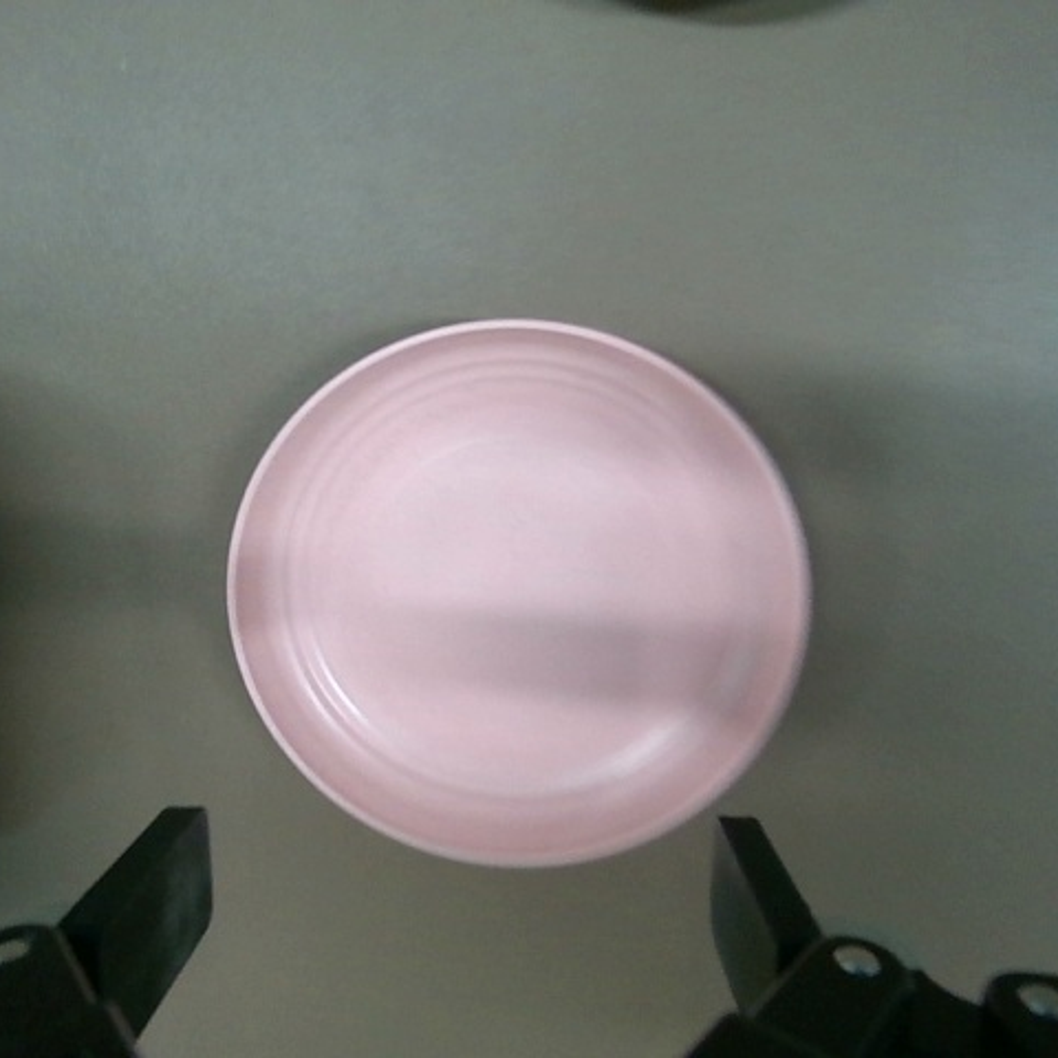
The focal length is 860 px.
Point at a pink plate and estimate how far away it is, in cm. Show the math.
Position in the image: (521, 563)
Edge pixels: (231, 571), (804, 615)
Size in the image = sqrt((804 - 231)**2 + (615 - 571)**2) = 575 px
Physical size ~ 20.4 cm
Distance = focal length * physical size / size in the image = 860 * 20.4 / 575 = 30.5 cm
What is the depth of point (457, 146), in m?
0.277
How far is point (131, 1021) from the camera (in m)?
0.123
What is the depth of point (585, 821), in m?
0.327
